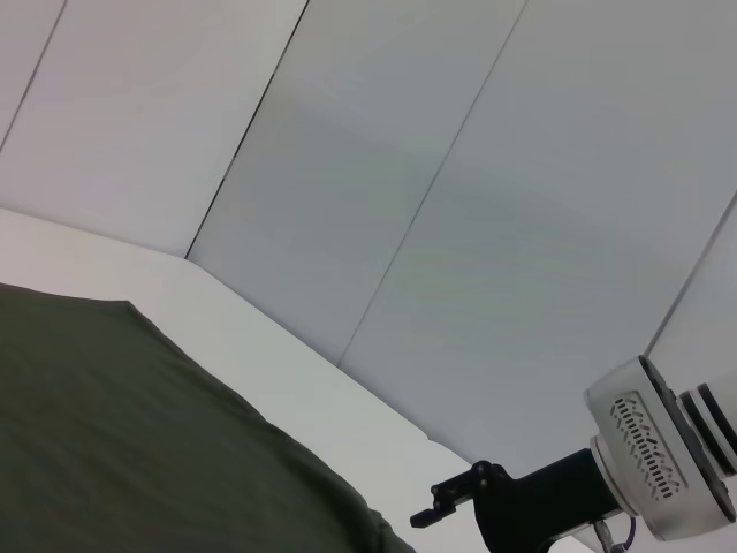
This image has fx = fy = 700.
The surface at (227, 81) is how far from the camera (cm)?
112.7 centimeters
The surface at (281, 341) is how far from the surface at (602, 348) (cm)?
44.1 centimeters
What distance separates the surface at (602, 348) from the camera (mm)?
857 millimeters
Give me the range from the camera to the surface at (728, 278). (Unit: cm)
80.0 centimeters
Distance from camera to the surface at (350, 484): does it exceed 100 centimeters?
no
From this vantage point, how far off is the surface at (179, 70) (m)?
1.054 meters
